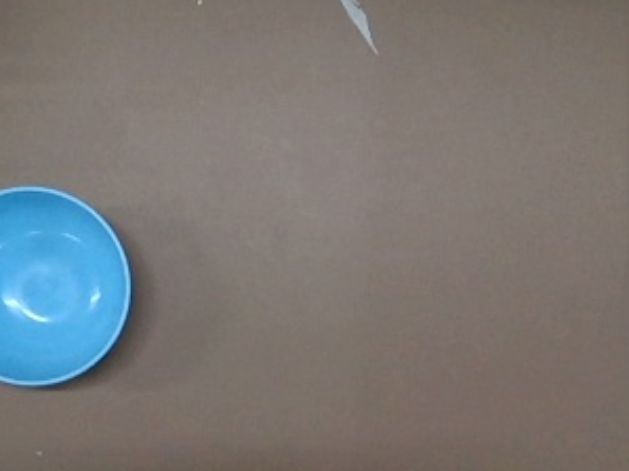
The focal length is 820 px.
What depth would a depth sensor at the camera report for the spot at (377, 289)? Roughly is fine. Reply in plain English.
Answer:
I'd estimate 0.61 m.
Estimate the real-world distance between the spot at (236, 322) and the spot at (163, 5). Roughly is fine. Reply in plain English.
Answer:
I get 0.24 m.
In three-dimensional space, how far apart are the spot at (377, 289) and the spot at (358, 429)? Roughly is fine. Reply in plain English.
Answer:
About 0.11 m.
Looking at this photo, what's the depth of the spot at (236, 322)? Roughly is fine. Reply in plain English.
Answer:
0.60 m from the camera.
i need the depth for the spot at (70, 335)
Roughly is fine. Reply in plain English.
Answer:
Maybe 0.57 m.
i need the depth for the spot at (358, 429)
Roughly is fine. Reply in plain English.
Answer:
It's 0.60 m away.
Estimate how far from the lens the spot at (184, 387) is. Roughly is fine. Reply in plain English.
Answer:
The depth is 0.59 m.
